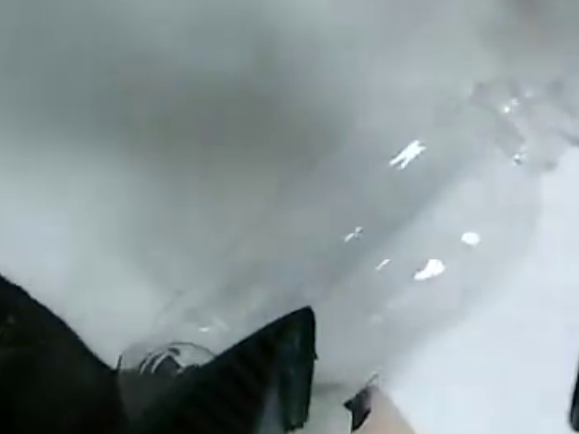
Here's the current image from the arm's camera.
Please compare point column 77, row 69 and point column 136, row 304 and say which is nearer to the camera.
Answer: point column 77, row 69
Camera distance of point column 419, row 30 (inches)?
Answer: 5.5
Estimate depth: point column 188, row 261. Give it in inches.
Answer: 7.1
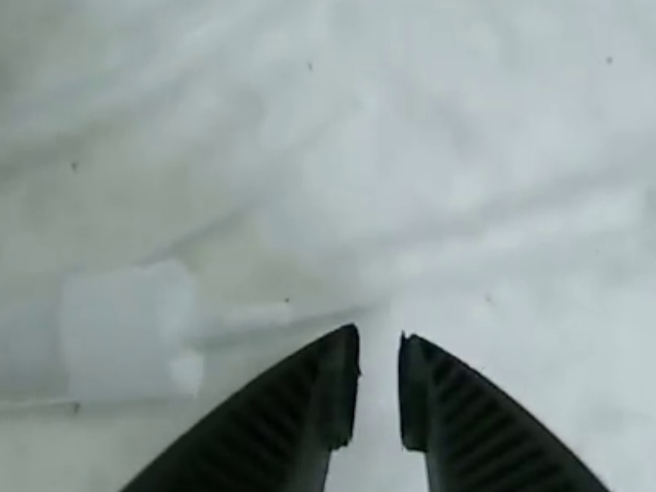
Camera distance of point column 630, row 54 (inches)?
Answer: 6.2
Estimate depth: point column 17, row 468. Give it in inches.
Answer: 6.4
